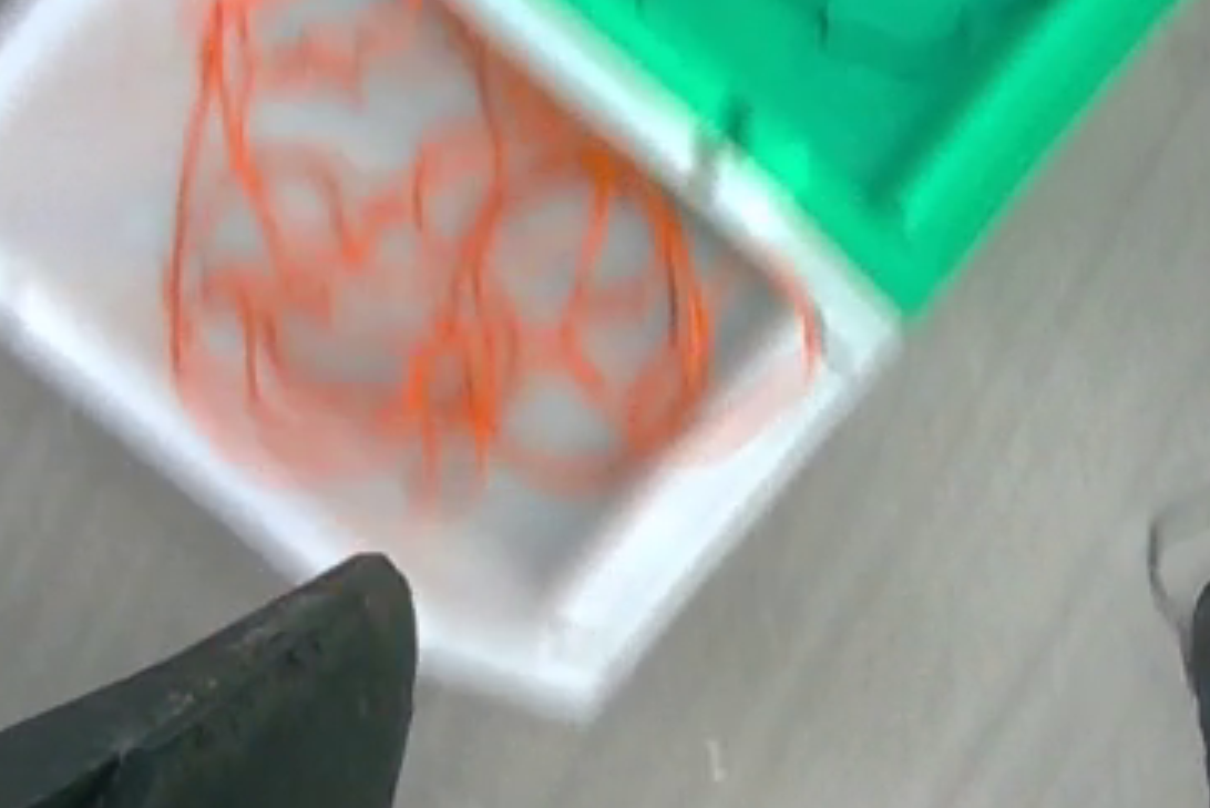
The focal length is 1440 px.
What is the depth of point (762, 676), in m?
0.374
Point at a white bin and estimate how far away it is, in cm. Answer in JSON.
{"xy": [24, 191], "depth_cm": 29.5}
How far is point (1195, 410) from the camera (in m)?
0.373
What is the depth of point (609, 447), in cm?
36.2
